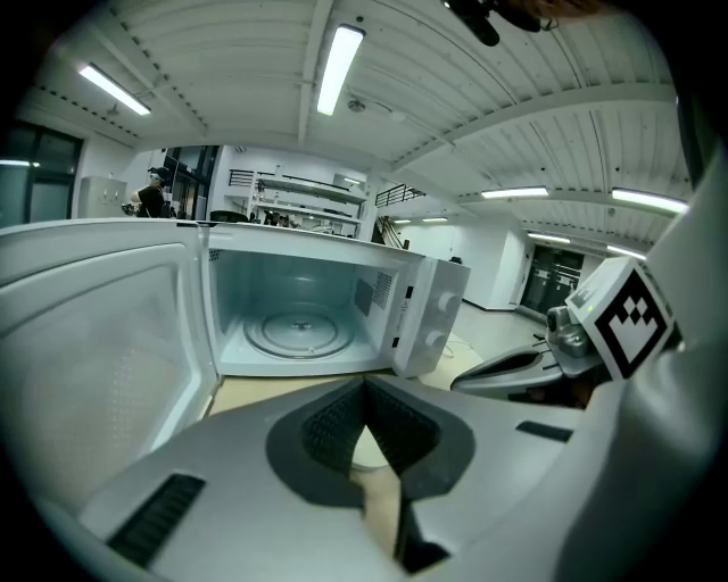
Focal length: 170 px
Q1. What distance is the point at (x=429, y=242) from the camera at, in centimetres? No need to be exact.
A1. 576

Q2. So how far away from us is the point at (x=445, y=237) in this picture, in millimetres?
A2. 5246

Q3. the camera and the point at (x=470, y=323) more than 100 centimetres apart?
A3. Yes

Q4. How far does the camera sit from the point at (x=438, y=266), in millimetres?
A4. 266

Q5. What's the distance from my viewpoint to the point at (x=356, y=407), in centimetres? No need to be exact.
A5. 9

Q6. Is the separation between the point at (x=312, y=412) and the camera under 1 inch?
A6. No

